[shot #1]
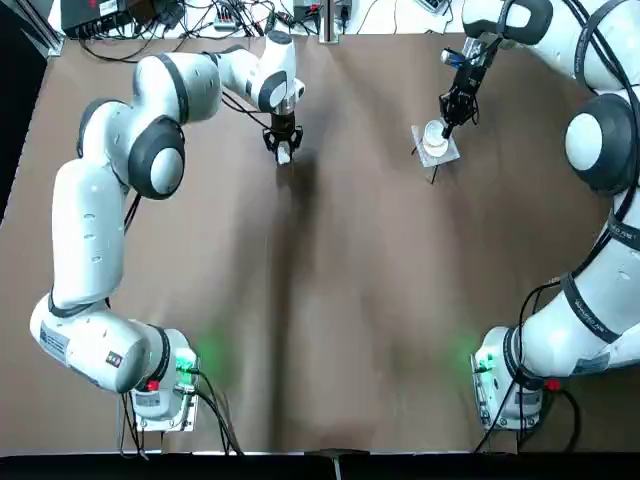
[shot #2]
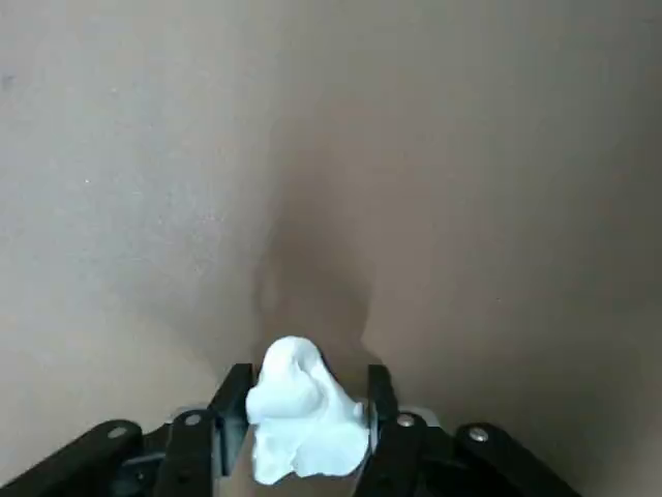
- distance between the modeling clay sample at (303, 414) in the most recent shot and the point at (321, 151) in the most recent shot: 8.6 centimeters
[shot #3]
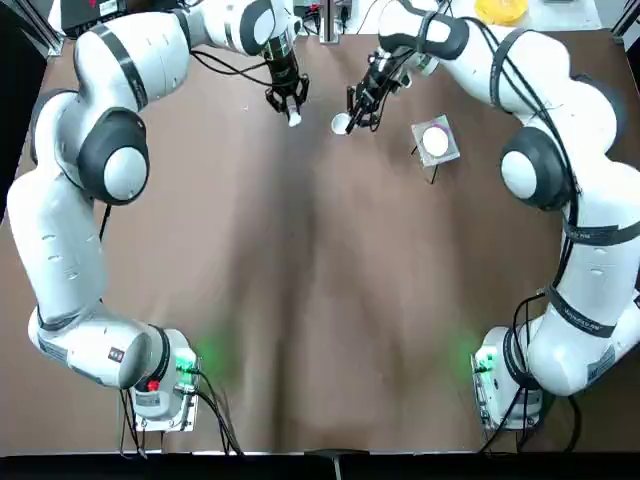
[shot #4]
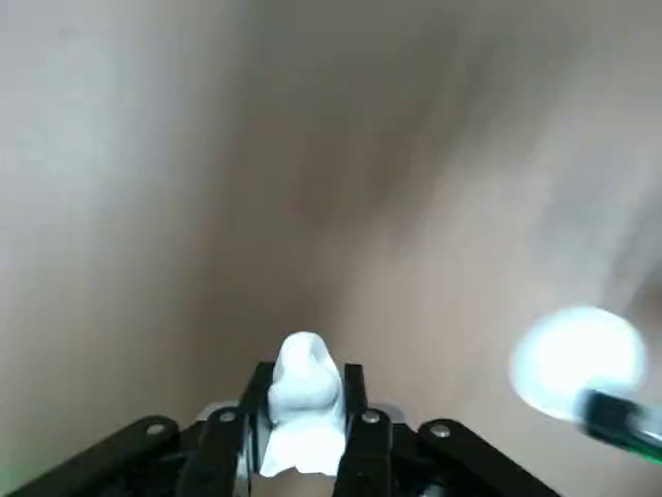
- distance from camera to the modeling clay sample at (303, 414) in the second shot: 13.2 centimeters
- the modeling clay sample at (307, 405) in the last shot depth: 13.3 centimeters
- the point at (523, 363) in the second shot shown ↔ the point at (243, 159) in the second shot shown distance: 12.3 centimeters
